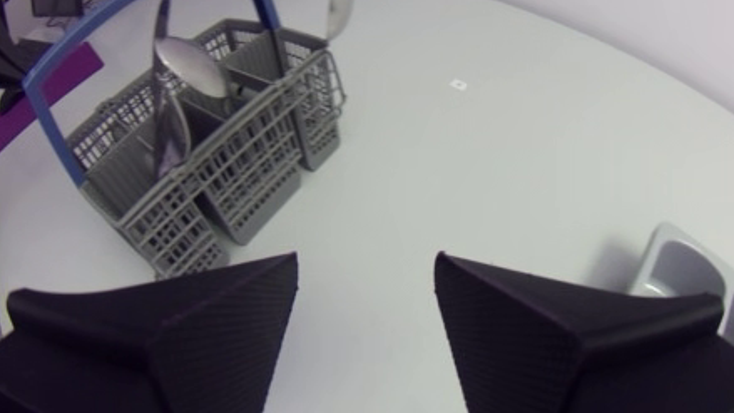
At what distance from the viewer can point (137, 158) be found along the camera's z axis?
0.262 metres

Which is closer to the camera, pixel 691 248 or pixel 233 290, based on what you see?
pixel 233 290

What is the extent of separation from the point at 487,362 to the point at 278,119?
0.792ft

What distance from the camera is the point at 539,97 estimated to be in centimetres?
40.7

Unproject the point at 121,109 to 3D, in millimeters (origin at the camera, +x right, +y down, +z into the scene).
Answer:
(-229, -83, 291)

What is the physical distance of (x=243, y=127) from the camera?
0.254m

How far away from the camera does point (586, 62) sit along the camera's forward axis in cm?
44.7

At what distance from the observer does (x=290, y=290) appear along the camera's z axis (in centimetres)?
11.2

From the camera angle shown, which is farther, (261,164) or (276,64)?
(276,64)

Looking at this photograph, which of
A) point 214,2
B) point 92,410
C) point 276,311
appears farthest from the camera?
point 214,2

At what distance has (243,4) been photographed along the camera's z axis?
0.644m

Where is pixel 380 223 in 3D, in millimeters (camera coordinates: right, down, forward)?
(11, 14, 327)

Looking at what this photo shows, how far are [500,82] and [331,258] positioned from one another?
0.973 ft

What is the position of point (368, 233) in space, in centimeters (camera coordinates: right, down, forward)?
(0.1, 2.3, 32.3)

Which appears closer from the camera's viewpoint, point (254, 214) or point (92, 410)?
point (92, 410)

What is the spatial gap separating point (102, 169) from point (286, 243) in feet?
0.543

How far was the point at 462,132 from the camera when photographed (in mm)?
383

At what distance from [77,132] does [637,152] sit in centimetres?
56.6

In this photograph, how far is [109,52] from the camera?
1.996 feet

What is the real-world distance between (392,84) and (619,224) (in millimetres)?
301

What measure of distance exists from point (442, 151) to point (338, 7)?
0.180m

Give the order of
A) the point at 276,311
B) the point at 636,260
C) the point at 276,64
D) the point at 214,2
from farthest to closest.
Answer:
the point at 214,2 → the point at 276,64 → the point at 636,260 → the point at 276,311

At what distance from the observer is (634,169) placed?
13.09 inches
